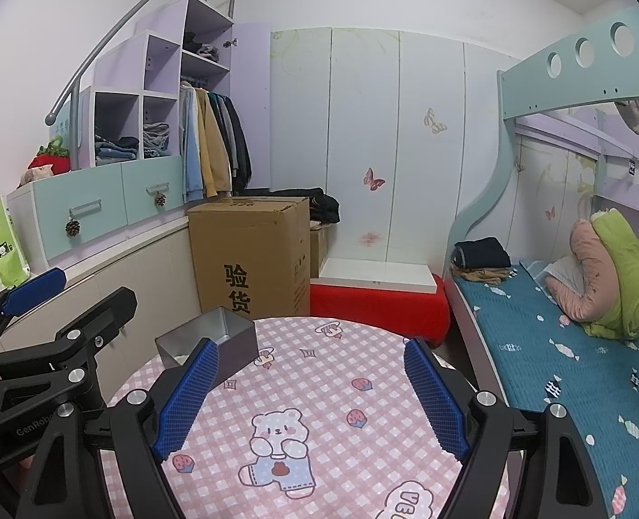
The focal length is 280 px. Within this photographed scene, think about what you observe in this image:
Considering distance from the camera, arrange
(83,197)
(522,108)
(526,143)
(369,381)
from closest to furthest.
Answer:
(369,381) < (83,197) < (522,108) < (526,143)

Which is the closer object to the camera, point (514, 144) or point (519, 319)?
point (519, 319)

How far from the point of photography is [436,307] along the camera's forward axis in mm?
1370

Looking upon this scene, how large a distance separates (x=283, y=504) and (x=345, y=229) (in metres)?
1.573

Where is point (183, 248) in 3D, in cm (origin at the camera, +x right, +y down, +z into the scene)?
(-56.9, -5.0, 107.2)

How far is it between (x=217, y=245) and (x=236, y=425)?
2.834 feet

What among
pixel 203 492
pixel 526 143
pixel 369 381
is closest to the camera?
pixel 203 492

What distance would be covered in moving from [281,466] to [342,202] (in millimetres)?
1518

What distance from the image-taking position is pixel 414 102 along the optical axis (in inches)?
53.28

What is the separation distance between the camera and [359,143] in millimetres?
1506

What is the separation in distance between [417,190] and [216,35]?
5.312 ft

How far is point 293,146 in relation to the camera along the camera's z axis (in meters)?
1.572

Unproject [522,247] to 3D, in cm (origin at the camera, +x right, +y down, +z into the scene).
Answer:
(133.7, -8.9, 148.3)

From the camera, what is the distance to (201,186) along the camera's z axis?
3.786 ft

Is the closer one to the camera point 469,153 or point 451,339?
point 469,153

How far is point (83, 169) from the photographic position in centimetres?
61.6

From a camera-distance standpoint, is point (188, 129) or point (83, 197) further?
point (188, 129)

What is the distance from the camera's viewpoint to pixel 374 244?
1702 mm

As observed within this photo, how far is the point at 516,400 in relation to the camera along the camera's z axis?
601 millimetres

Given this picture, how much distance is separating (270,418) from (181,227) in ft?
3.118

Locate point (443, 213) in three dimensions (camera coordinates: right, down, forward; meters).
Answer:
(0.745, -0.276, 1.548)

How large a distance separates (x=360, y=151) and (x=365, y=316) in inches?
36.67

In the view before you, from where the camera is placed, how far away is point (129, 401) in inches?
2.52
